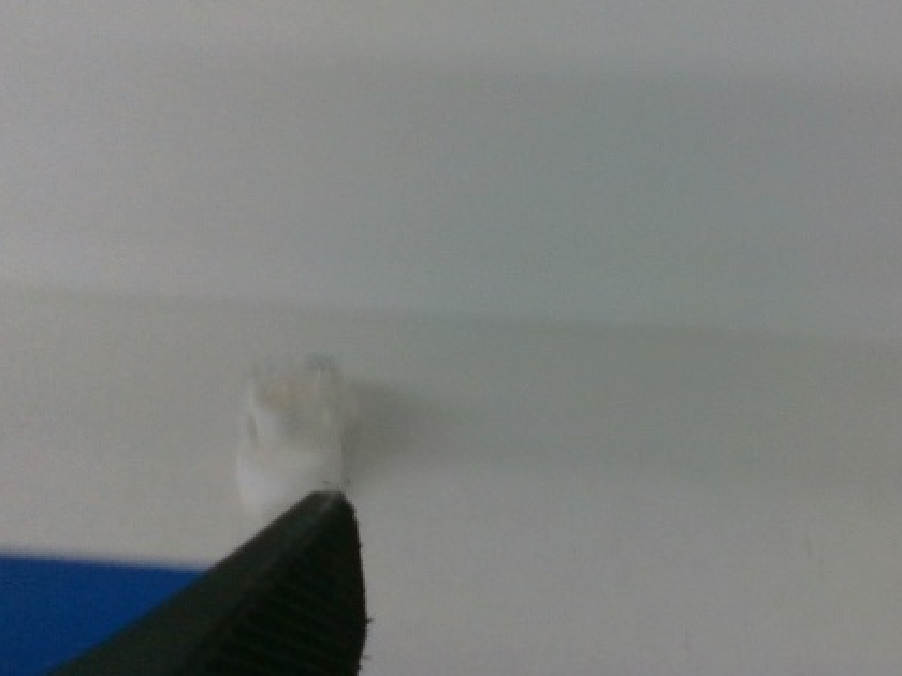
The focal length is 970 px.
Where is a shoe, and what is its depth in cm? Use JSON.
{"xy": [291, 432], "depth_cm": 46.8}
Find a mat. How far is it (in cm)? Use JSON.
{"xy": [50, 608], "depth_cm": 38.8}
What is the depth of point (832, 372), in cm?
61.3
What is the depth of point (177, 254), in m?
0.682
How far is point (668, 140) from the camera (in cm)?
61.8
